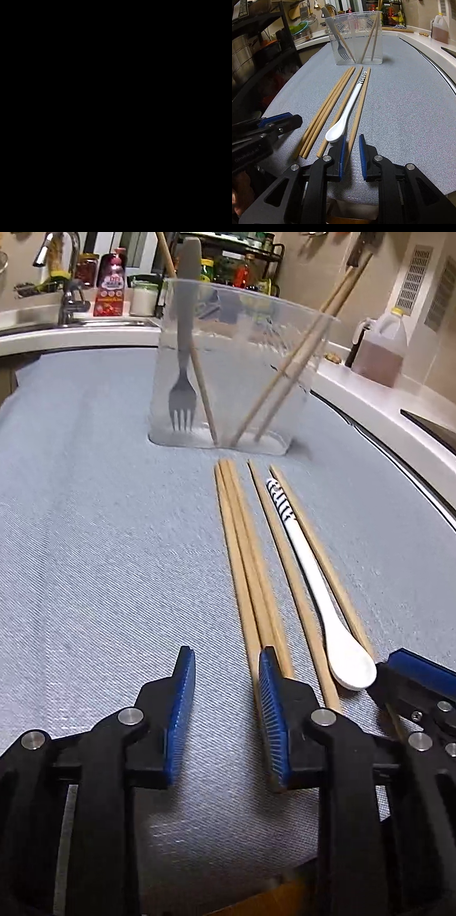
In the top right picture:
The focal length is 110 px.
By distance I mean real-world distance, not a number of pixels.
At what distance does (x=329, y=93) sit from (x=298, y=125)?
96mm

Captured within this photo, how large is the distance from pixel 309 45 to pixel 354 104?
807 millimetres

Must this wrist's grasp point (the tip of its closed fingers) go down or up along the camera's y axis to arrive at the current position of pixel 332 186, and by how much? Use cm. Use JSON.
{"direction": "down", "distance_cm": 4.5}

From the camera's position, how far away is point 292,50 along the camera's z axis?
0.695m

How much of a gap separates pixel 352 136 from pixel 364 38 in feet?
0.816

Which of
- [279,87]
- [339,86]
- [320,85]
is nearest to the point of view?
[339,86]

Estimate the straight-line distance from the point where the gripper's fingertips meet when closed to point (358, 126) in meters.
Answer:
0.027

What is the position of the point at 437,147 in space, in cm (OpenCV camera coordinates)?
(12.1, 4.7, 9.2)

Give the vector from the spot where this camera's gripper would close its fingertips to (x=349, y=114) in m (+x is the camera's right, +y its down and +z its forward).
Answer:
(-0.002, -0.033, 0.034)

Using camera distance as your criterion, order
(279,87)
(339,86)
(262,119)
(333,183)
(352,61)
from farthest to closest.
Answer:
(279,87) > (352,61) > (339,86) > (262,119) > (333,183)

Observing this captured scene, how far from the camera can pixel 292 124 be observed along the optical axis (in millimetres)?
124

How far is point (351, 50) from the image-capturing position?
0.867ft

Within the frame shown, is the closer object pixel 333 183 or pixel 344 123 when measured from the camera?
pixel 333 183

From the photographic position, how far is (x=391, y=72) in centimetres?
22.6

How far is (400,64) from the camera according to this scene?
24.5 centimetres

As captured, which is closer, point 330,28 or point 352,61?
point 330,28

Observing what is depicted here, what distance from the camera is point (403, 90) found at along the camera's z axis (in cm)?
17.5

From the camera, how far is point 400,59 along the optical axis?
0.270m

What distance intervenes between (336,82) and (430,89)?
210 mm

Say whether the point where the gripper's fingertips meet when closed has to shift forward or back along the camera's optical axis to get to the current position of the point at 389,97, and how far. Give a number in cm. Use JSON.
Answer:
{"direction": "forward", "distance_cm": 4.0}

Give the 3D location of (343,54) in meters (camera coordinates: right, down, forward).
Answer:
(-0.003, -0.171, 0.279)

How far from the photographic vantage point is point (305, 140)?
0.144 metres

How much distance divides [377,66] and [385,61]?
0.045 meters

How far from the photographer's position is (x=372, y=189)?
0.085 metres

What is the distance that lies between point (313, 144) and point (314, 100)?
9.7 centimetres

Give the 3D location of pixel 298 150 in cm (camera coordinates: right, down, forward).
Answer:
(-6.6, 5.4, 13.5)

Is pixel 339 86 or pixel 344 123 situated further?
pixel 339 86
